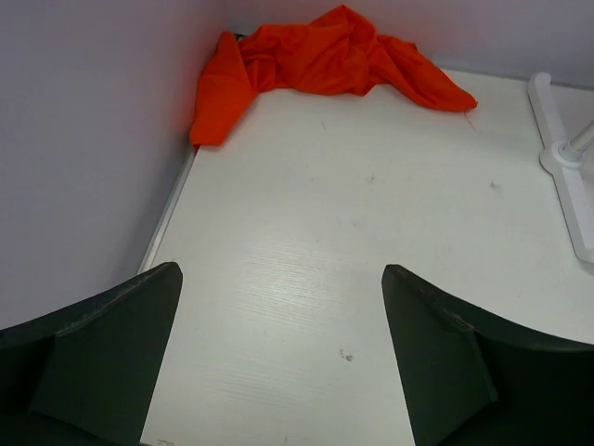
I need to know which is nearer the camera, the point at (484, 157) or the point at (259, 302).
The point at (259, 302) is in front.
the camera and the point at (213, 242) more than 23 centimetres apart?
Yes
which one closer to camera, the point at (85, 217) or the point at (575, 265)?
That's the point at (85, 217).
What's the z-distance of the point at (335, 134) from the camera? A rough figure will do.
Roughly 61 centimetres.
Say how far the point at (484, 157) is from the point at (429, 201). A rough figure will do.
I get 14 centimetres.
